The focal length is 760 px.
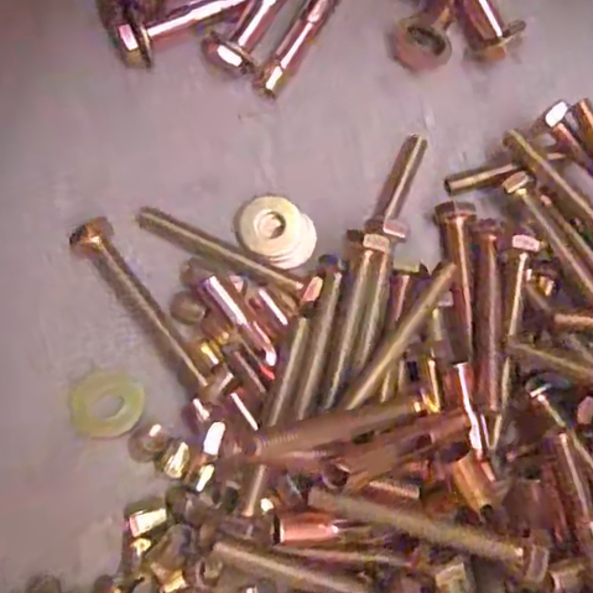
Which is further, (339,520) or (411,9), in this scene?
(411,9)

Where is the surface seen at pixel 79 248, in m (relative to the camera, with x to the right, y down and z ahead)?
(-0.067, -0.015, 0.239)

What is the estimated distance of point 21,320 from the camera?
24.1 centimetres

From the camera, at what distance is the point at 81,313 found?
24.4cm

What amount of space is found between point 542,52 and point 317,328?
0.133 metres

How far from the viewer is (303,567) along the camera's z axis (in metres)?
0.219

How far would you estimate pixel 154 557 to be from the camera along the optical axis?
0.224m

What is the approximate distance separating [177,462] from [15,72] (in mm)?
132

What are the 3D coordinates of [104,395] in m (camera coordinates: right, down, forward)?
(-0.059, 0.030, 0.240)

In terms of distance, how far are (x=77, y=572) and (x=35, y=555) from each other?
0.54 inches

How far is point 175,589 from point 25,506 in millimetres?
51

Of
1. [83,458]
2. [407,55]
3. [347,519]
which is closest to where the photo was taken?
[347,519]

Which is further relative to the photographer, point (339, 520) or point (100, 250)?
point (100, 250)

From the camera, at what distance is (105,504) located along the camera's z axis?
0.235 m

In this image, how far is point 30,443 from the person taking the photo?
236 mm

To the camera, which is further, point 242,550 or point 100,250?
point 100,250

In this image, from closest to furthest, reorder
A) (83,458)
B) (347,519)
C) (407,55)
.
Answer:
(347,519), (83,458), (407,55)

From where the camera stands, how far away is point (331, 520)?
0.699 ft

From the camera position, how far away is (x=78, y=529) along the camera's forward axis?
23.4 centimetres

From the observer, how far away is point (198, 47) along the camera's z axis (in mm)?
255

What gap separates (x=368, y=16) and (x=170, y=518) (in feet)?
0.577

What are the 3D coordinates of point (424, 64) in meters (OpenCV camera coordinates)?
(0.045, -0.081, 0.261)

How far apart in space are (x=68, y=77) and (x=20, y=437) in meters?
0.115
